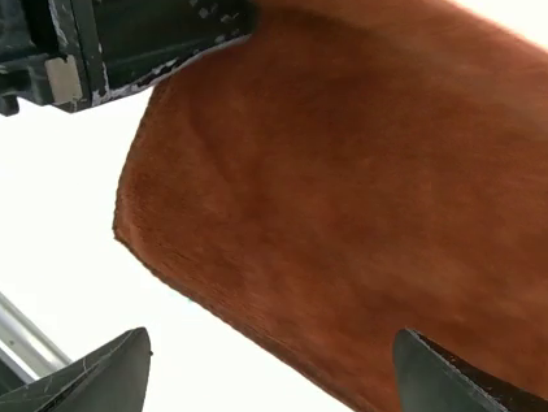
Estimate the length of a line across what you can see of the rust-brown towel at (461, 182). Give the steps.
Actual size ≈ 14.4 cm
Endpoints: (345, 402), (534, 47)
Size in the image = √((534 − 345)² + (402 − 47)²) = 402 px
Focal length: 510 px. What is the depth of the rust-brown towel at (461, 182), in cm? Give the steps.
Distance from the camera = focal length × actual size / size in the image = 510 × 14.4 / 402 = 18.3 cm
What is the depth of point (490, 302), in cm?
18.4
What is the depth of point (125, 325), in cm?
26.7
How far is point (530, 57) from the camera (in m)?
0.159
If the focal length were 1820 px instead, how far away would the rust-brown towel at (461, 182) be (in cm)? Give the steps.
Distance from the camera = focal length × actual size / size in the image = 1820 × 14.4 / 402 = 65.2 cm
